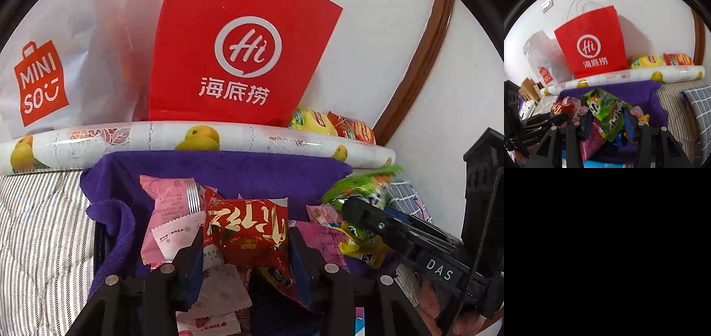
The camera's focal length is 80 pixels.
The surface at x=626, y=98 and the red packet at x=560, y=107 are 176mm apart.
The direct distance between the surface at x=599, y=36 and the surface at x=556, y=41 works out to 259mm.
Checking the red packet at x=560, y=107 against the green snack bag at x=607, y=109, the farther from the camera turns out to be the red packet.
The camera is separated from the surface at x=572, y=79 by 354mm.
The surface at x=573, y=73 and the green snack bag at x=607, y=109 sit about 280mm from each other.
